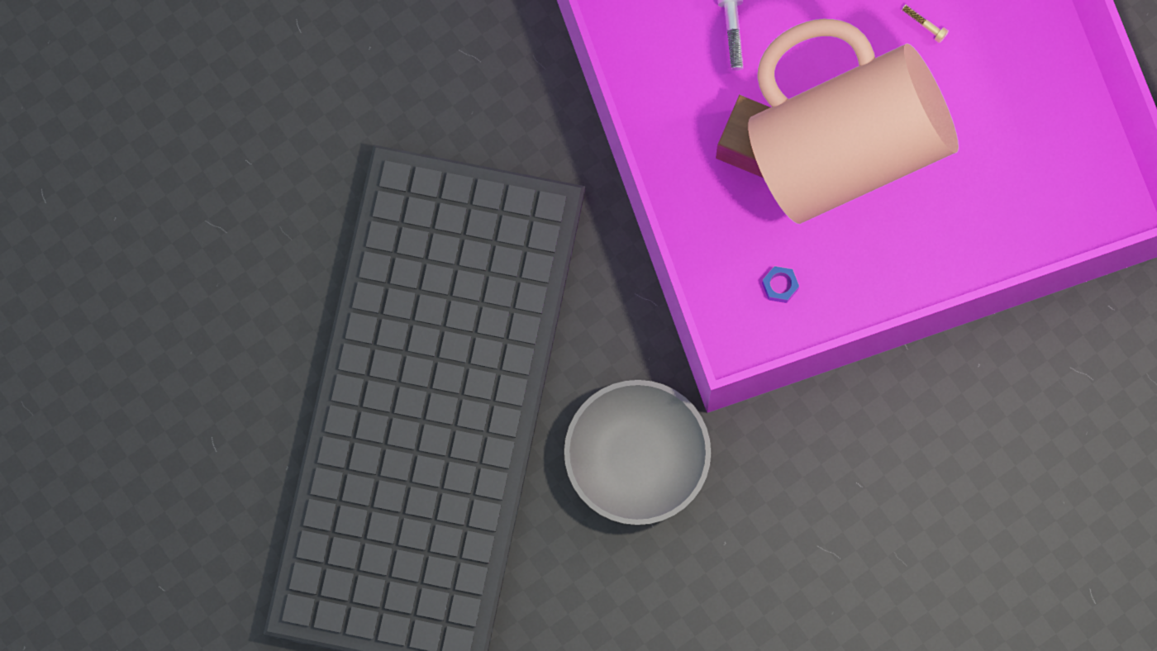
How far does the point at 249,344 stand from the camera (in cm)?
186.5

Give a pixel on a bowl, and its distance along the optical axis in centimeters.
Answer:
(637, 452), 184.6 centimeters

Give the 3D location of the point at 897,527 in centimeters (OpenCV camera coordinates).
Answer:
(18.8, 11.9, 183.9)

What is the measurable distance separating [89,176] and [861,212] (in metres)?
0.47

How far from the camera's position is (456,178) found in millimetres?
1868

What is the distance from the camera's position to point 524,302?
1.85 metres

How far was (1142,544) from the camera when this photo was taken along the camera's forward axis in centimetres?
183.6

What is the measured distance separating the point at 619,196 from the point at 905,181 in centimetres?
17.2

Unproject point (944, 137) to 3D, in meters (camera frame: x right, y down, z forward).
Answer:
(0.208, -0.107, 1.775)

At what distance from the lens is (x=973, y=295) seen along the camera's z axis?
1791 millimetres

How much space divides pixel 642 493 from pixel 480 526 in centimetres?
9.8

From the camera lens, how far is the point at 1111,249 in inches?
70.68

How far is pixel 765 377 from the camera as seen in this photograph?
180.6 cm

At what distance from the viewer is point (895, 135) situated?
5.788ft

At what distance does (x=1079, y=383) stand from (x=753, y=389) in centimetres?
19.7
